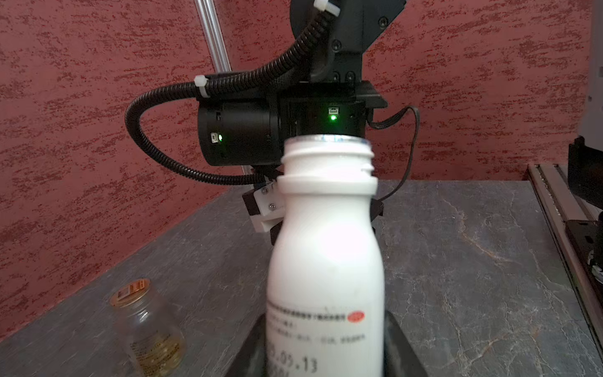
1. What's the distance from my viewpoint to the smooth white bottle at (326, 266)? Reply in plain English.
By my estimate, the smooth white bottle at (326, 266) is 71 mm from the camera.
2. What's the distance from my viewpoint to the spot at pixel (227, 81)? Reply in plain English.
By my estimate, the spot at pixel (227, 81) is 193 mm from the camera.
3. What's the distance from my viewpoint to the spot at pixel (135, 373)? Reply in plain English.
By my estimate, the spot at pixel (135, 373) is 351 mm from the camera.
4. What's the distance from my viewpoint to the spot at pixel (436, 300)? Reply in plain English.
By my estimate, the spot at pixel (436, 300) is 328 mm from the camera.
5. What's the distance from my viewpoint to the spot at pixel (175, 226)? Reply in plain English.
By my estimate, the spot at pixel (175, 226) is 676 mm from the camera.
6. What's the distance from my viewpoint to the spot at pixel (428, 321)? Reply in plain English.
By my estimate, the spot at pixel (428, 321) is 308 mm from the camera.
